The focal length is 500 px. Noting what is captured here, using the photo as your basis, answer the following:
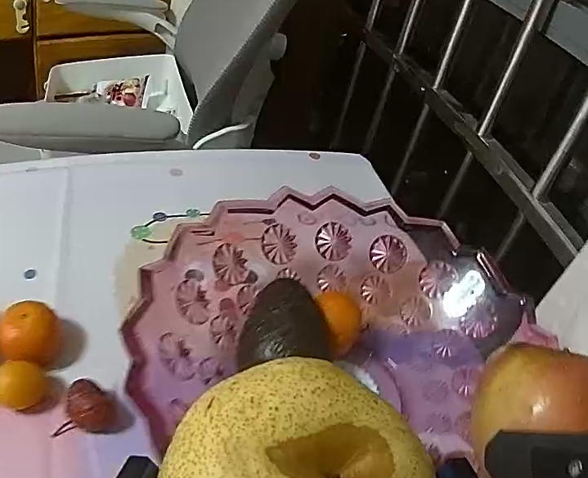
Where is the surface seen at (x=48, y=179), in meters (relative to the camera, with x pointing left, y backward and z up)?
(0.235, -0.446, 0.066)

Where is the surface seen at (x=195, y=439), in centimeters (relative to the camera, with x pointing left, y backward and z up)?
(2.1, -9.8, -4.1)

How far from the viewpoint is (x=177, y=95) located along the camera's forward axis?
898 millimetres

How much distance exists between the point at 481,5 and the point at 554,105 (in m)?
0.181

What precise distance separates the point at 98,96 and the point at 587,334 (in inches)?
34.72

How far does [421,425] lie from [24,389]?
0.260 meters

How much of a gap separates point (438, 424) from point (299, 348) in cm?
11.6

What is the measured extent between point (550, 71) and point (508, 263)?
8.61 inches

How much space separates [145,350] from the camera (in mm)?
253

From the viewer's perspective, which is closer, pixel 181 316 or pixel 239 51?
pixel 181 316

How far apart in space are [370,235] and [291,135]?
68.2cm

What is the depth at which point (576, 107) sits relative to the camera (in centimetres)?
43.6

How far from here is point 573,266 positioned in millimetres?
296

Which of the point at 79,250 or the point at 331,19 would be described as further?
the point at 331,19

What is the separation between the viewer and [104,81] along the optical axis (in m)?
0.930

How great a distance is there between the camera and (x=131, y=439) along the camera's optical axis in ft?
0.905

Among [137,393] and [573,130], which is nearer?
[137,393]

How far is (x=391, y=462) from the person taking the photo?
0.320ft

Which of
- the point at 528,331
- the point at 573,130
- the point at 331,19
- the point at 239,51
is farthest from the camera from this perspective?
the point at 331,19

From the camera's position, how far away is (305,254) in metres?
0.374

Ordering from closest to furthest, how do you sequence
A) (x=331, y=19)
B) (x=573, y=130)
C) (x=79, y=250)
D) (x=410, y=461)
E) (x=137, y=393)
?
(x=410, y=461)
(x=137, y=393)
(x=79, y=250)
(x=573, y=130)
(x=331, y=19)

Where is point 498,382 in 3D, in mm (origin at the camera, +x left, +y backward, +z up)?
(-73, -164, -49)

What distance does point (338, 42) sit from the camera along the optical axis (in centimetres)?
91.3
